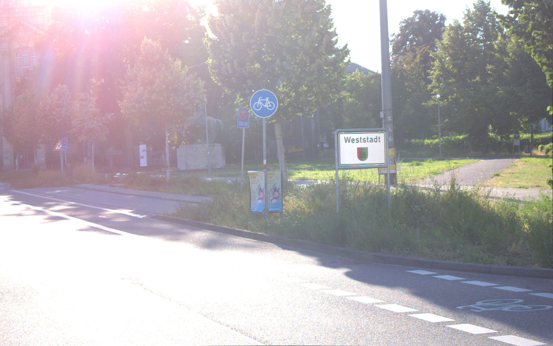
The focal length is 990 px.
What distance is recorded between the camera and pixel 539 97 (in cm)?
6708

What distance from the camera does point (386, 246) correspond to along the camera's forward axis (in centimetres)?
1531

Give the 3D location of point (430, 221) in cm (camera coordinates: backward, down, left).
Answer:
(-1835, 96, -289)

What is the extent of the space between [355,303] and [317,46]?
17.8 metres

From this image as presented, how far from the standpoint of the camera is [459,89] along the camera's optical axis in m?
78.7

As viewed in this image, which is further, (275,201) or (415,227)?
(275,201)

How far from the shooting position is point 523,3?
1652 centimetres

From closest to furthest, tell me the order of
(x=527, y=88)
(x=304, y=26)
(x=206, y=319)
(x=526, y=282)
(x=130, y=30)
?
(x=206, y=319) → (x=526, y=282) → (x=304, y=26) → (x=527, y=88) → (x=130, y=30)

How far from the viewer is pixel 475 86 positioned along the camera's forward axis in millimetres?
79060

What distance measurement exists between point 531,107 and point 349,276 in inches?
2266

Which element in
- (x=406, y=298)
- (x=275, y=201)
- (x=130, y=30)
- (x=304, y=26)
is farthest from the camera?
(x=130, y=30)

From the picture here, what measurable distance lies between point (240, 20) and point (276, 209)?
357 inches

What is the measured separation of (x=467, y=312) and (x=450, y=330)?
1.02m

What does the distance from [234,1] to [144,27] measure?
1903 inches

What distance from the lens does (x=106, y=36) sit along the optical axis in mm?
74093

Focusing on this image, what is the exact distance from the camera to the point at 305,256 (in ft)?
53.1

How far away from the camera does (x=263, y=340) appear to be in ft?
28.5

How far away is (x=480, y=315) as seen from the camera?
9.82 m

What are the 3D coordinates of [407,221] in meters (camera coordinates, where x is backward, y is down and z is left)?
(-18.36, 0.96, -2.47)

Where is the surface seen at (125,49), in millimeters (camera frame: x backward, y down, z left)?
(-77155, -9321, 11684)

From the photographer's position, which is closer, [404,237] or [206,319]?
[206,319]

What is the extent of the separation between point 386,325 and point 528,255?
228 inches

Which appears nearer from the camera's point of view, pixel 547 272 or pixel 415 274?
pixel 547 272
